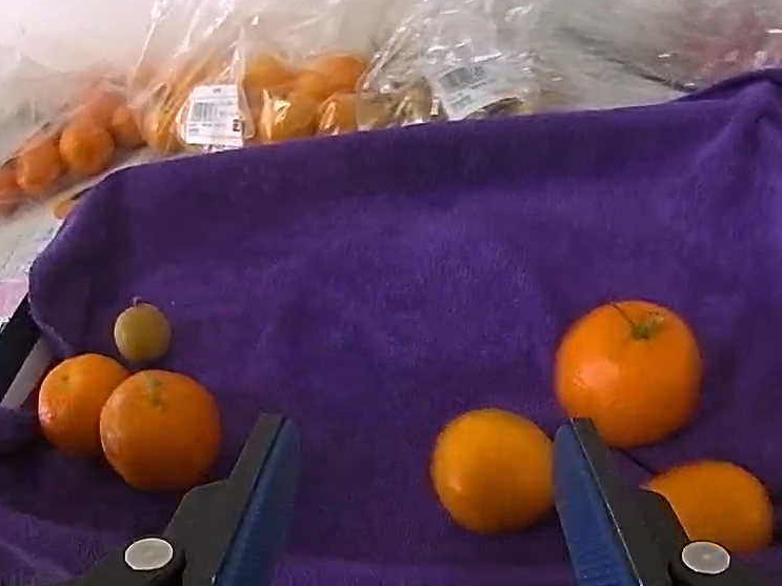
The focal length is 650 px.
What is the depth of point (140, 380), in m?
0.198
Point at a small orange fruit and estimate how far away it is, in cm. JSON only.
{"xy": [630, 365], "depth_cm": 16.8}
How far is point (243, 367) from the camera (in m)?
0.238
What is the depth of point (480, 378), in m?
0.213
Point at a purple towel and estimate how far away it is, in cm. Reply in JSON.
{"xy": [367, 288], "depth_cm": 26.0}
